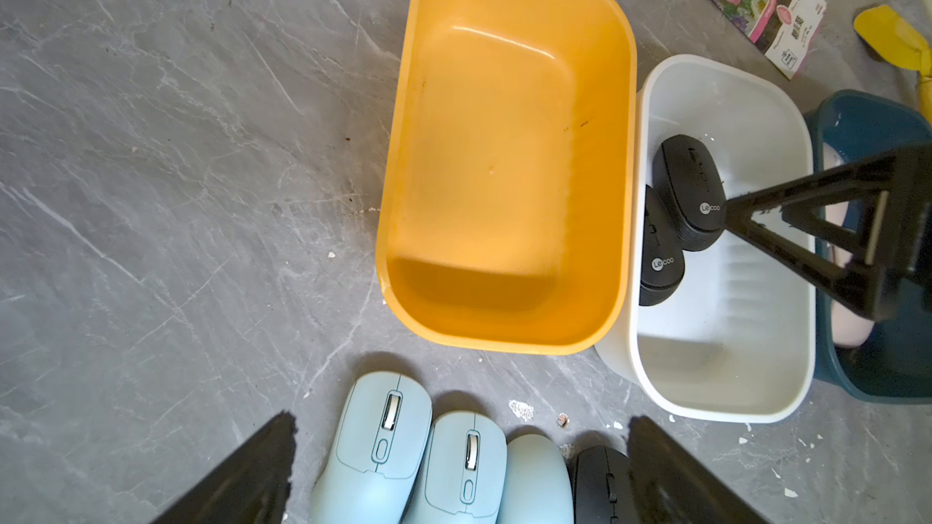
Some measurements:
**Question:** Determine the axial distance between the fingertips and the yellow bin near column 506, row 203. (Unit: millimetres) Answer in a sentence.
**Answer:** Moving straight along its axis, the tool tip reaches the level of the yellow bin near column 506, row 203 after 199 millimetres.

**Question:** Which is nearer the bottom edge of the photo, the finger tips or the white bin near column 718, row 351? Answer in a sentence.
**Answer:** The finger tips are closer to the bottom edge than the white bin near column 718, row 351.

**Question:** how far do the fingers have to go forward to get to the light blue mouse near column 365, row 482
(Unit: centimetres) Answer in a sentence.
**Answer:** Moving straight along its axis, the tool tip reaches the level of the light blue mouse near column 365, row 482 after 5.9 centimetres.

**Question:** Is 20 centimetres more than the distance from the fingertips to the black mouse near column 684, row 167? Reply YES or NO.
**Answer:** NO

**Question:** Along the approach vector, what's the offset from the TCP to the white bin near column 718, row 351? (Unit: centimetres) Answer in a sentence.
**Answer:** The fingertips would come level with the white bin near column 718, row 351 after a forward move of 16.7 centimetres.

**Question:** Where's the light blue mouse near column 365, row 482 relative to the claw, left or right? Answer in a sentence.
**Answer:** Relative to the gripper, the light blue mouse near column 365, row 482 is on the left.

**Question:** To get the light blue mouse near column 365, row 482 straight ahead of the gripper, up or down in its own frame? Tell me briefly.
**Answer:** The gripper should go down.

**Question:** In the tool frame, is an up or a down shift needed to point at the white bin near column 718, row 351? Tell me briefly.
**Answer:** The gripper should go down.

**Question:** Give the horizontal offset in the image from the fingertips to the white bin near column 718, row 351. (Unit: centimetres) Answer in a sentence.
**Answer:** The left-right offset of the white bin near column 718, row 351 with respect to the end effector is 23.1 centimetres to the right.

